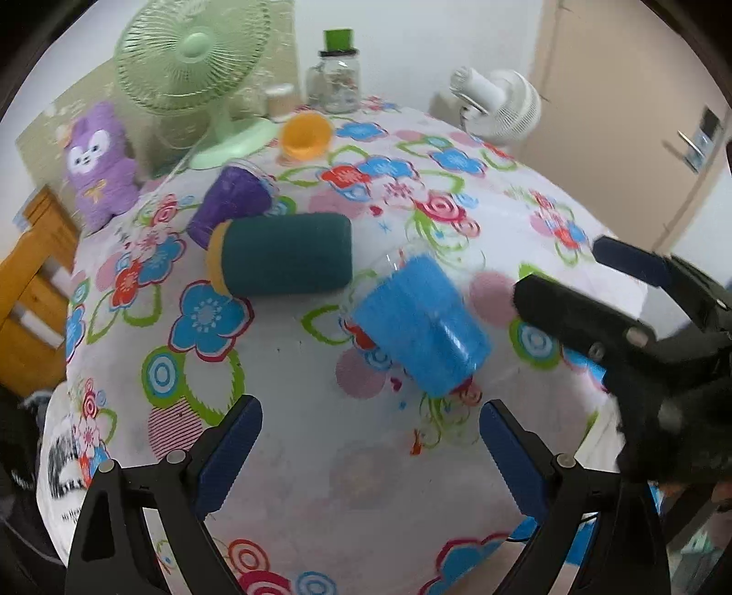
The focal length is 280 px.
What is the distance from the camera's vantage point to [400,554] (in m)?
0.13

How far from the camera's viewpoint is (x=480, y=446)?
0.552ft

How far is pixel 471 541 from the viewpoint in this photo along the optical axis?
0.441ft

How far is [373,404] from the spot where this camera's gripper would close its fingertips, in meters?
0.06

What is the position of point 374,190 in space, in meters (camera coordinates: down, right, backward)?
(-0.148, 0.007, -0.301)

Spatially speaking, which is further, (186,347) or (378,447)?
(186,347)

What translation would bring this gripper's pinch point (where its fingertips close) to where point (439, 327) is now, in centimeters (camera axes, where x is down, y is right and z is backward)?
(-3.0, 3.8, -1.8)

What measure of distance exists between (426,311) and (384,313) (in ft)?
0.08

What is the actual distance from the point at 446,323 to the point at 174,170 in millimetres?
495

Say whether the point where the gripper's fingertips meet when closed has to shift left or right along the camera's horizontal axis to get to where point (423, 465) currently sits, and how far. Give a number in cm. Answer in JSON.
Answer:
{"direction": "right", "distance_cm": 3.6}

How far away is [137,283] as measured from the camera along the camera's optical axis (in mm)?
240

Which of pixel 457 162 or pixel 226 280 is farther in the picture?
pixel 457 162

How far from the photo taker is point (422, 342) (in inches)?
6.00

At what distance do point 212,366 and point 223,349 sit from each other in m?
0.02

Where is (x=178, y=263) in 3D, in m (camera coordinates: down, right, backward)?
(-0.060, -0.207, -0.251)

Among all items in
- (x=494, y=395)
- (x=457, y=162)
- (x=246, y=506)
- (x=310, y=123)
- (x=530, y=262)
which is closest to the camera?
(x=246, y=506)

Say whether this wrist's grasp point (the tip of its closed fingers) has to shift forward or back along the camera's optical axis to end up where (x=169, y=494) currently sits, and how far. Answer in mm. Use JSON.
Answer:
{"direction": "back", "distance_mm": 81}

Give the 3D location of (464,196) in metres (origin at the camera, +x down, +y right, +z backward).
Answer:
(-0.147, 0.115, -0.300)

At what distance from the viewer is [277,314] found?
220 mm

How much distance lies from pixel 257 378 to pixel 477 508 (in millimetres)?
181

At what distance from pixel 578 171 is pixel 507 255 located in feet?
3.79

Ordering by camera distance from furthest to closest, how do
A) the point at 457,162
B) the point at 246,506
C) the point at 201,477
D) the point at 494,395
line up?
1. the point at 457,162
2. the point at 494,395
3. the point at 246,506
4. the point at 201,477

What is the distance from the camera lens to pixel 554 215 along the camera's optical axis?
296 millimetres

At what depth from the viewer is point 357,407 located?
18.4 centimetres

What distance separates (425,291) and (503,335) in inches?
4.00

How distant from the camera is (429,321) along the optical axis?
149 millimetres
